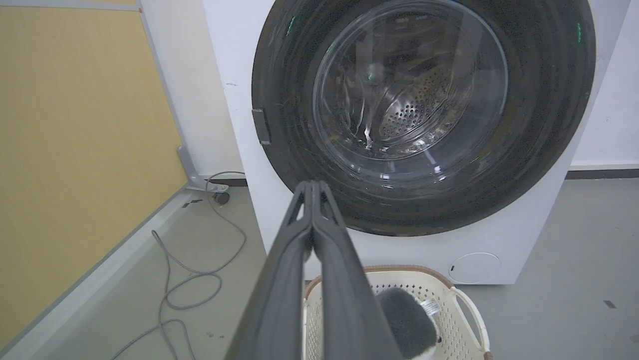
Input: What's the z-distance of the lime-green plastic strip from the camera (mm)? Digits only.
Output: lime-green plastic strip not found
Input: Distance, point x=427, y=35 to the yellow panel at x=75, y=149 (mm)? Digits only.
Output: 952
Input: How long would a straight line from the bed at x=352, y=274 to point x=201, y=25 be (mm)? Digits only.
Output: no bed in this image
